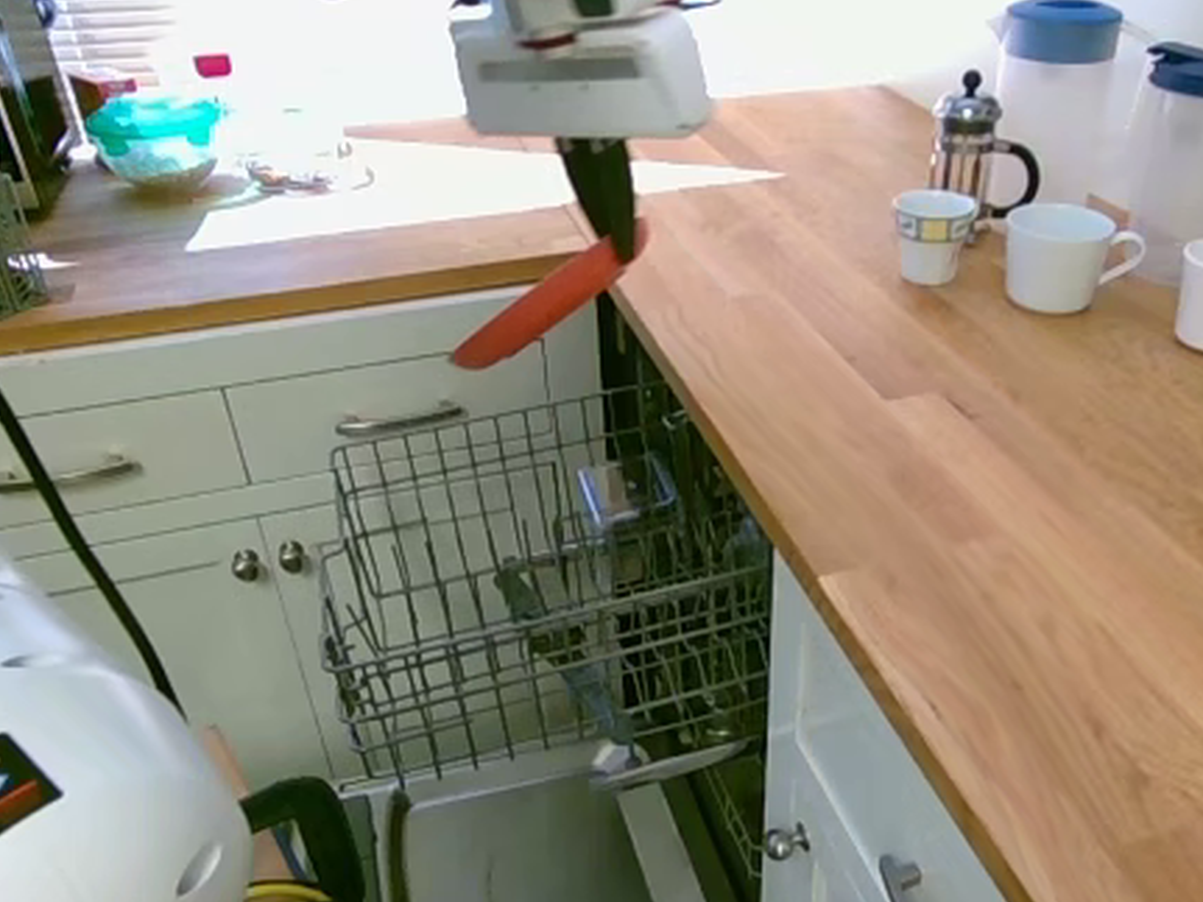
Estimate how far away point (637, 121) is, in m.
0.70
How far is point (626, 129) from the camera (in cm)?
71.2
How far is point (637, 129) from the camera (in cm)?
70.7
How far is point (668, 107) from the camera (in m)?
0.68
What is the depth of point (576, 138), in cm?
75.0
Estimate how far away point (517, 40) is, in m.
0.72
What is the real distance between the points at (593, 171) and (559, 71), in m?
0.07
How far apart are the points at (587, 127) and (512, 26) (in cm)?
7.9
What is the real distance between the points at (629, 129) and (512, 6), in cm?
10.2
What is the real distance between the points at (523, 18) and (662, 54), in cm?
9.4
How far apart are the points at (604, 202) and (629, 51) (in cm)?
12.1
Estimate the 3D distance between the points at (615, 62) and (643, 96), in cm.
2.8
